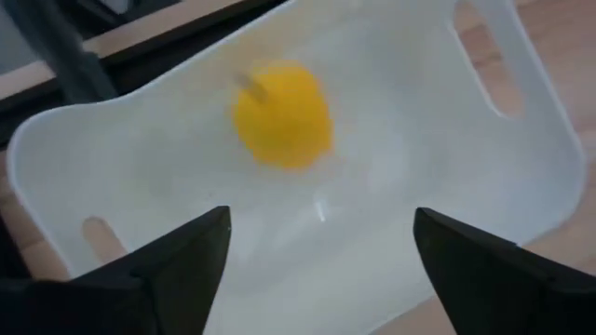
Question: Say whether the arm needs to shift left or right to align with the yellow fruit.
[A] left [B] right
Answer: [A] left

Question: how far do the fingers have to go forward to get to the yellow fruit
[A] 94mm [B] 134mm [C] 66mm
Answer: [A] 94mm

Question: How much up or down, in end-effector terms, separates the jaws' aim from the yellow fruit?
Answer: 20mm up

